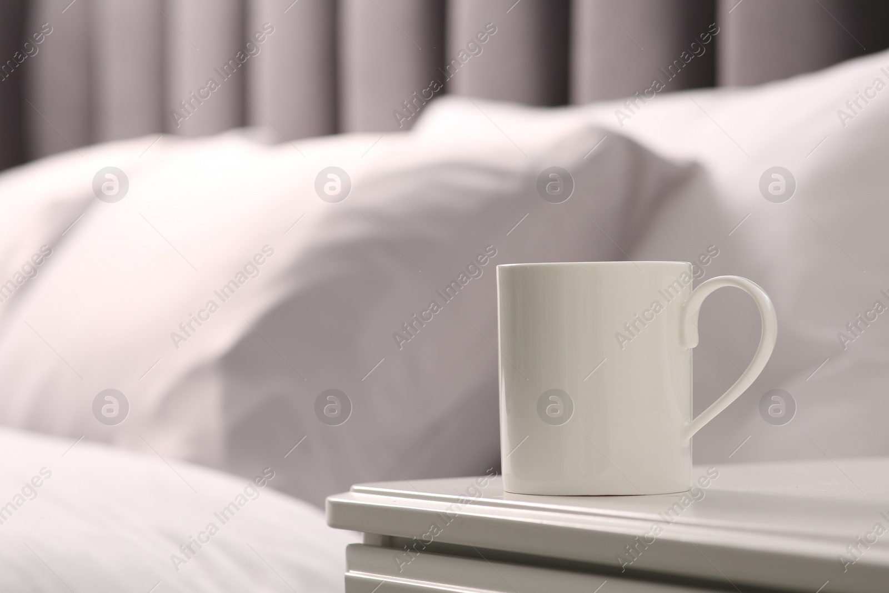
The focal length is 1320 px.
- Can u tell how long the mug handle near (758, 357) is
Answer in a sentence.
- It's 6.9 cm long.
- Could you tell me the width of the mug handle near (758, 357)? Tell me briefly.
- 3.9 cm, roughly.
- Looking at this picture, how long is the mug rim near (593, 264)? Tell me briefly.
- Approximately 7.7 cm.
